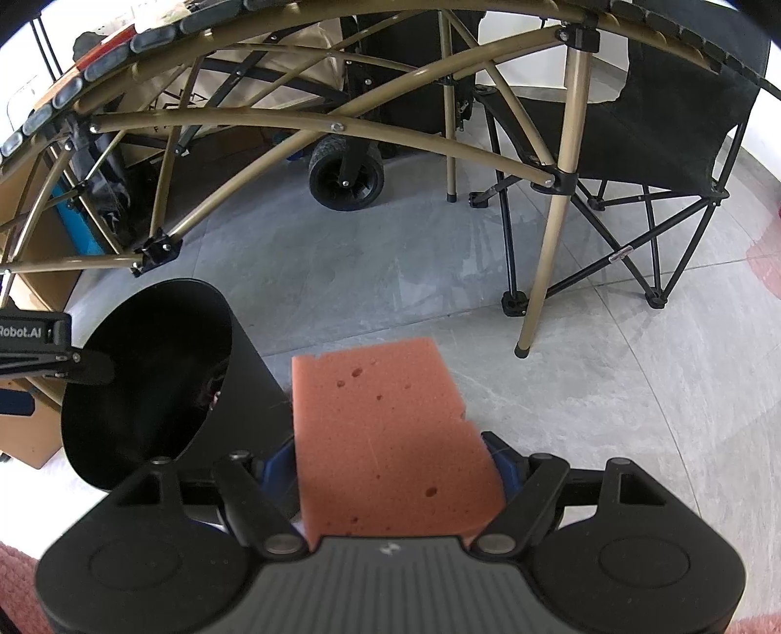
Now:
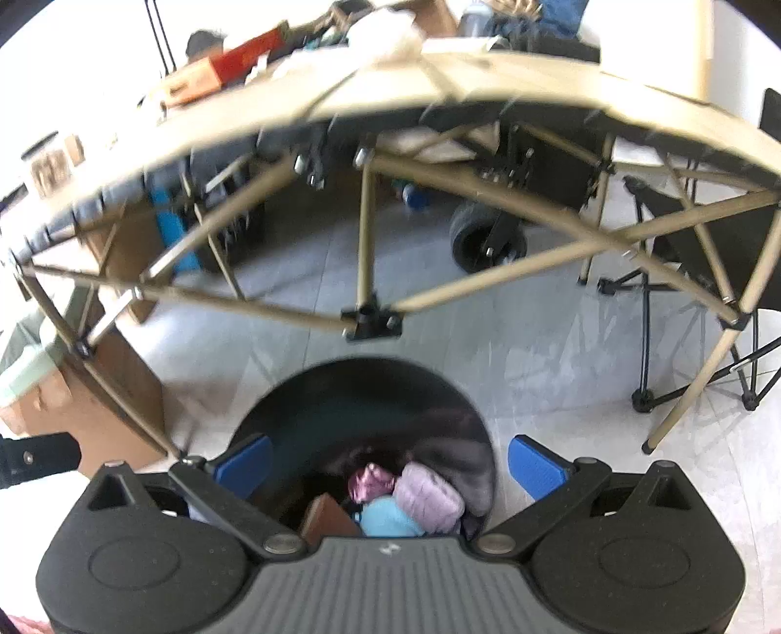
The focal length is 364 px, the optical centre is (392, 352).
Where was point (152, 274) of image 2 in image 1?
[15, 253]
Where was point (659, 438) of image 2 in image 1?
[530, 338]
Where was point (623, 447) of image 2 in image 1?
[490, 352]
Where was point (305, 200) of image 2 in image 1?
[193, 172]
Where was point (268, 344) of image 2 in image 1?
hidden
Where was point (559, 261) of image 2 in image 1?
[278, 154]
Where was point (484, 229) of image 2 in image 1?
[336, 162]
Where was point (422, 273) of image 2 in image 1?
[290, 216]
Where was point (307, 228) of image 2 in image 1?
[194, 196]
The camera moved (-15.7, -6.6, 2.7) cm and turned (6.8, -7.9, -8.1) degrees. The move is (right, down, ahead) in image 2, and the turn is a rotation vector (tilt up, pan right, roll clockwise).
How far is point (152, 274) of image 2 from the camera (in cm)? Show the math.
In image 1: (15, 253)
Lens distortion: too large to triangulate
Depth: about 26.3 cm
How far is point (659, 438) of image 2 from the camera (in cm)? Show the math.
In image 1: (530, 338)
Lens distortion: too large to triangulate
Depth: about 43.7 cm
